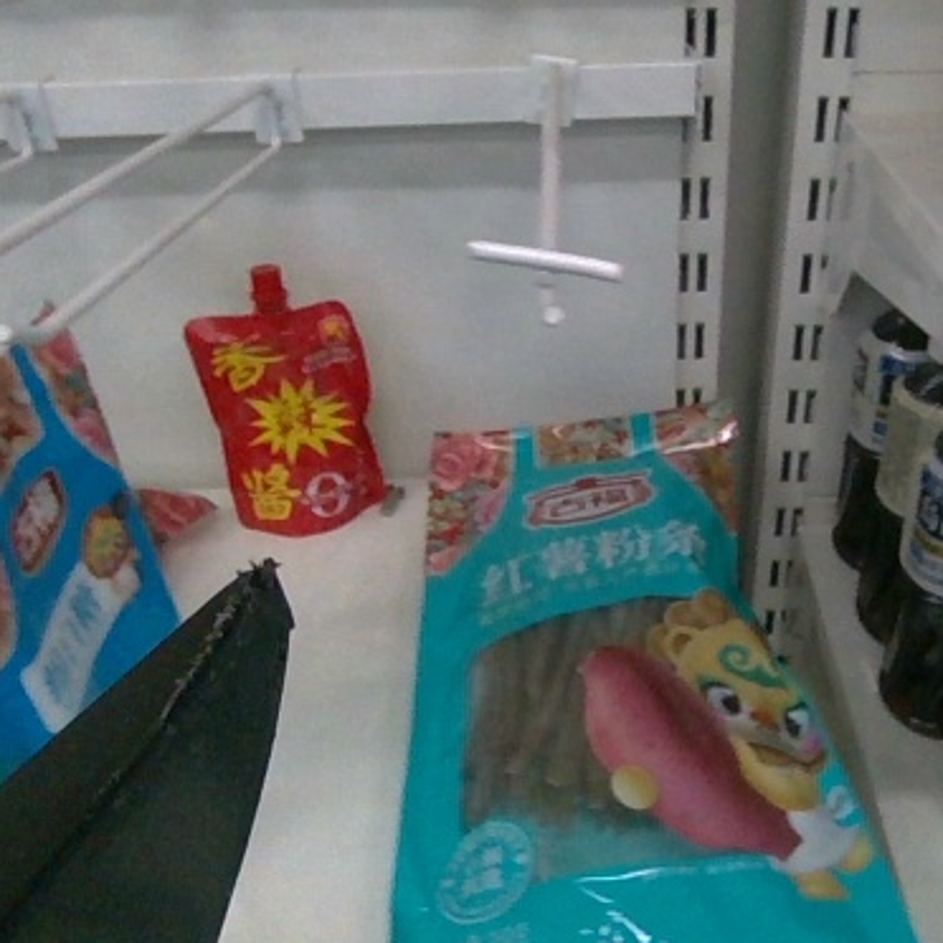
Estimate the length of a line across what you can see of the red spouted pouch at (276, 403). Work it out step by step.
Real size ≈ 9.2 cm
Edges: (217, 421), (368, 376)
Size in the image = √((368 − 217)² + (421 − 376)²) = 158 px
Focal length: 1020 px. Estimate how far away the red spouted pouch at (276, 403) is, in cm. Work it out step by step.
Distance from the camera = focal length × real size / size in the image = 1020 × 9.2 / 158 = 59.4 cm
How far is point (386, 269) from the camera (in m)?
0.617
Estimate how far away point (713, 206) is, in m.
0.624
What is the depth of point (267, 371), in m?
0.590
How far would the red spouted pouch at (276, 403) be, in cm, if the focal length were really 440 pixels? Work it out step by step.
Distance from the camera = focal length × real size / size in the image = 440 × 9.2 / 158 = 25.6 cm
